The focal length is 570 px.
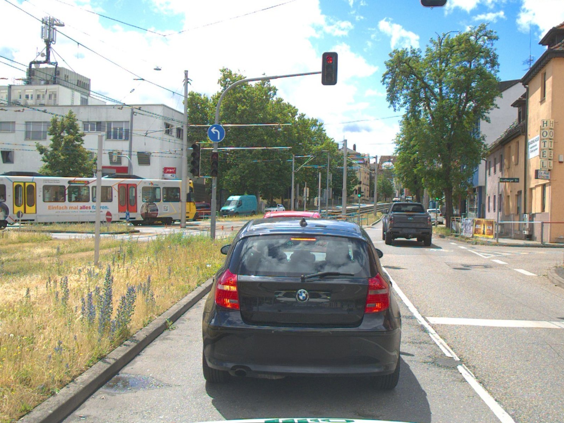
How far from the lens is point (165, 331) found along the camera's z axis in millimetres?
6886

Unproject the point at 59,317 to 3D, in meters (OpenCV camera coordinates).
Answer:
(-2.69, 1.22, 6.87)

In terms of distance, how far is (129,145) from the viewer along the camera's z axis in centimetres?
6921

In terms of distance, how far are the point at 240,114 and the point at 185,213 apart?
112ft

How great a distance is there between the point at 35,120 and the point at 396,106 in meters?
51.6

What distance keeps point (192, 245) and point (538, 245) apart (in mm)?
16961

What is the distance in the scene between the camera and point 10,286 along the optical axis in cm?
1000

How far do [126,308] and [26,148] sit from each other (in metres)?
72.1

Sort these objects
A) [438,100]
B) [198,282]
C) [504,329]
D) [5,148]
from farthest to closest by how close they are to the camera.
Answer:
[5,148]
[438,100]
[198,282]
[504,329]

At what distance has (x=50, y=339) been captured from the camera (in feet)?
18.8

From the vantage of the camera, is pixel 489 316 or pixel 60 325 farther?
pixel 489 316

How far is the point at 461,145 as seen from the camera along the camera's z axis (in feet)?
119

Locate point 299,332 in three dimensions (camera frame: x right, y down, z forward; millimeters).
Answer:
(128, 865, 4256)

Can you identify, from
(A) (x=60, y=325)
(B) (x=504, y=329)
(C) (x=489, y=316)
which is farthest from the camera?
(C) (x=489, y=316)

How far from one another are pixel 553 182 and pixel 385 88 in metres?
14.8

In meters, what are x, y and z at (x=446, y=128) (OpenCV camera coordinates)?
(10.60, -5.12, 36.81)

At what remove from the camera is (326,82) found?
1862 cm

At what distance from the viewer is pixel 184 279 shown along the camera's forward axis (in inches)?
418

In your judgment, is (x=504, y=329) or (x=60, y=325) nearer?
(x=60, y=325)

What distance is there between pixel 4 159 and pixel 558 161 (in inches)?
2644

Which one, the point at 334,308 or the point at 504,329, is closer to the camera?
the point at 334,308

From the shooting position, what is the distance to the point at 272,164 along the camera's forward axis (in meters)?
74.7

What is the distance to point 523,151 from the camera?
32.6 meters
